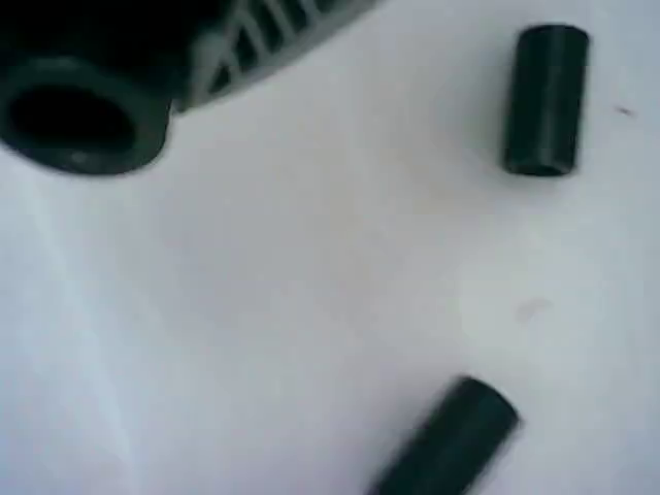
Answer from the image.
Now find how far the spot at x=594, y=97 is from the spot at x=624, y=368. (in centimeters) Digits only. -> 11.6
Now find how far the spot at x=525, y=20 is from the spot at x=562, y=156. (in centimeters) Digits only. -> 6.3
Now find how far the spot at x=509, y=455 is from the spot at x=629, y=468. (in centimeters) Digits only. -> 5.0
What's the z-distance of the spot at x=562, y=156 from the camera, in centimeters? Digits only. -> 18.6
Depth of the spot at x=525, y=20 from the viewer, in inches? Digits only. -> 7.9
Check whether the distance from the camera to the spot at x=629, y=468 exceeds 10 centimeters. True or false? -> True.
